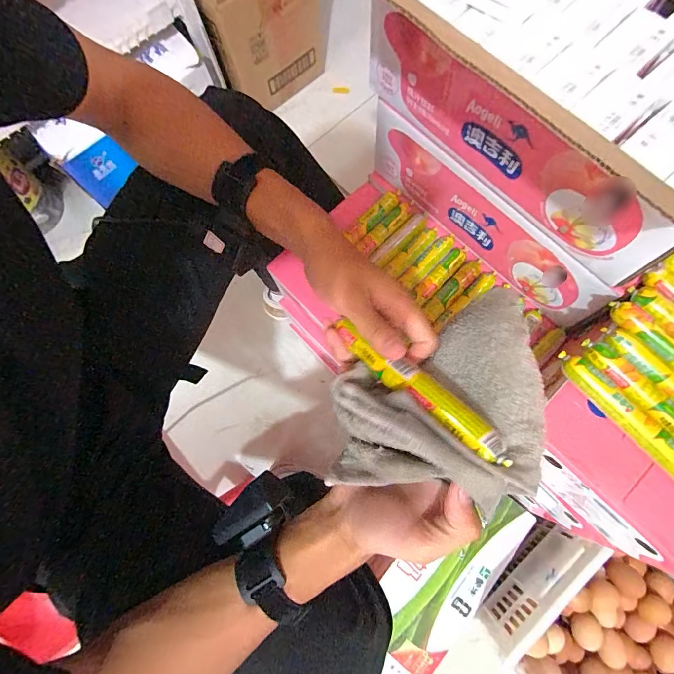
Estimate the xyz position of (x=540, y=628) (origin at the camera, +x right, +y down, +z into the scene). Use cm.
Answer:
(28.6, 41.1, 48.0)

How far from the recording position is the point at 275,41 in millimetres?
925

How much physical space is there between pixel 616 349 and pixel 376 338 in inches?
9.15

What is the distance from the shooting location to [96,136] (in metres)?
0.790

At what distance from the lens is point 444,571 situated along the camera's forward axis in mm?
607

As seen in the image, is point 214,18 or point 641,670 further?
point 214,18

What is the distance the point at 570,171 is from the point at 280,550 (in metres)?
0.392

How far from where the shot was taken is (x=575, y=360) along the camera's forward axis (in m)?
0.327

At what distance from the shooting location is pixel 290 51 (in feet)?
3.197

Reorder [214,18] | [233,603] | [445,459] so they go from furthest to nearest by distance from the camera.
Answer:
[214,18] → [233,603] → [445,459]

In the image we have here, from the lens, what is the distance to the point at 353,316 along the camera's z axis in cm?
28.1

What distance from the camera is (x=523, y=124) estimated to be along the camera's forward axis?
327mm

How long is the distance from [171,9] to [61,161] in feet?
1.215

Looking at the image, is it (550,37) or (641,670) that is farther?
(641,670)

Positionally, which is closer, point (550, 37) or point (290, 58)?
point (550, 37)

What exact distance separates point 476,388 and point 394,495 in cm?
9.3

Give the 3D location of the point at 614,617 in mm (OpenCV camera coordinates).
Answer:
(451, 459, 554)

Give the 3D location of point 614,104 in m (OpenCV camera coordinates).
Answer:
(0.218, -0.179, 0.296)

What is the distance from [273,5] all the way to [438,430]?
1.035 meters

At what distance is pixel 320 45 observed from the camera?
3.420ft

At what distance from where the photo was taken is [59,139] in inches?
30.98

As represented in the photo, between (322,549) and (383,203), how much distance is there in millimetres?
435

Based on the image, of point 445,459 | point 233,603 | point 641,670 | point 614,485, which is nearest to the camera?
point 445,459
